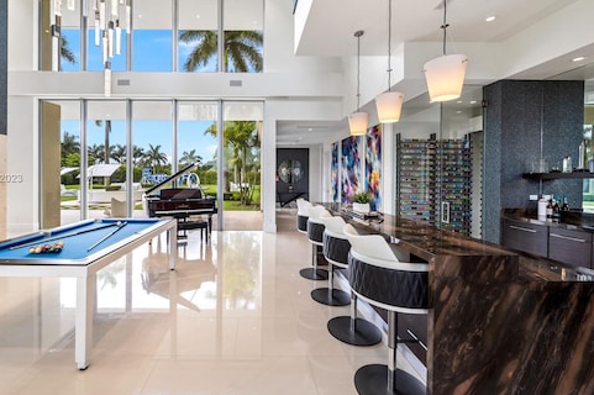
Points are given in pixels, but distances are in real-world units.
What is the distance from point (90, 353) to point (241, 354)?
1232 millimetres

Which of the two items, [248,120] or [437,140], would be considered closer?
[437,140]

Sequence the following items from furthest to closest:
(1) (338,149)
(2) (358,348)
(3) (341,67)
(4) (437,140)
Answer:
1. (1) (338,149)
2. (3) (341,67)
3. (4) (437,140)
4. (2) (358,348)

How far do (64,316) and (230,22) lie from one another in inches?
299

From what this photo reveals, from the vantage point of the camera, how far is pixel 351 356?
2785 mm

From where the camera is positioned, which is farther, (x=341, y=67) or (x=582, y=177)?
(x=341, y=67)

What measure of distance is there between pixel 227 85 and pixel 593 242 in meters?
7.00

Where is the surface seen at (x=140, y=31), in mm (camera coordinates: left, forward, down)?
(4136, 7541, -4366)

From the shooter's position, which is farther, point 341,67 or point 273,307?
point 341,67

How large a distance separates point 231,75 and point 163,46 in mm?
2041

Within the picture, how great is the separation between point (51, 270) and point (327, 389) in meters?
2.25

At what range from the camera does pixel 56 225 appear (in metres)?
7.71

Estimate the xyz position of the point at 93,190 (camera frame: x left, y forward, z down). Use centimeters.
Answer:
(547, 778, -19)

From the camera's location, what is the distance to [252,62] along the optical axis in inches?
317

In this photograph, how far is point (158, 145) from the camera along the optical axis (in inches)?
309

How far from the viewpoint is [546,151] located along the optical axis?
493 cm

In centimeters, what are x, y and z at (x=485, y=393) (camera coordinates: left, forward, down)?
(-97, 187, 102)

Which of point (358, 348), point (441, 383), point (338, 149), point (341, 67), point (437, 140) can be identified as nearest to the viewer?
point (441, 383)

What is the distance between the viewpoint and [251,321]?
3.27 meters

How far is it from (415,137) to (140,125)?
21.5 feet

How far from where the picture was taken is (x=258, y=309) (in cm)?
358

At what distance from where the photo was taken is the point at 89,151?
300 inches

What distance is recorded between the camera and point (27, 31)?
7086 mm
